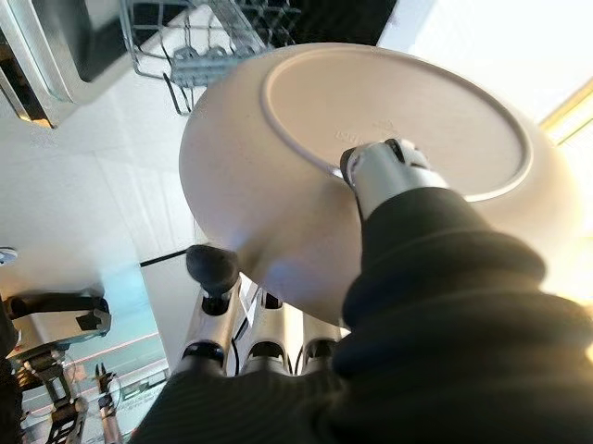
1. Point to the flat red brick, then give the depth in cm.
I don't see a flat red brick.
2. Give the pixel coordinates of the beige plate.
418,111
